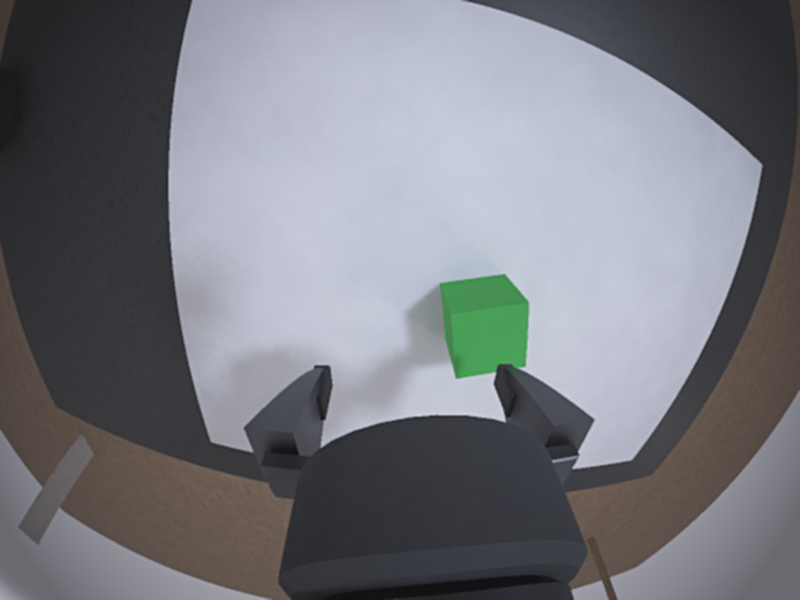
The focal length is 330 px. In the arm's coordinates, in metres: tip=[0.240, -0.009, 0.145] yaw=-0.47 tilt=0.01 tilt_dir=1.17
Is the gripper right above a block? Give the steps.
Block: pixel (484, 324)
Going straight down, the gripper lands at: (407, 304)
Error right in the picture ≈ 0.035 m
Error up in the picture ≈ 0.009 m (measured in the arm's xy plane; from this camera angle, the point appears below the landing spot)
Picture right, in the arm's axes = (cos(yaw), sin(yaw)) = (cos(-0.47), sin(-0.47)) = (0.892, -0.453)
Picture up, in the arm's axes = (-sin(yaw), cos(yaw)) = (0.453, 0.892)
Move = error right × picture right + error up × picture up = 0.035 × (0.892, -0.453) + 0.009 × (0.453, 0.892) = (0.035, -0.008) m
New position = tip + move = (0.240, -0.009) + (0.035, -0.008) = (0.275, -0.017) m
Distance to move = √(0.035² + (-0.008)²) = 0.036 m
Lined up (within 0.02 m)? 0.036 ≥ 0.02, so no
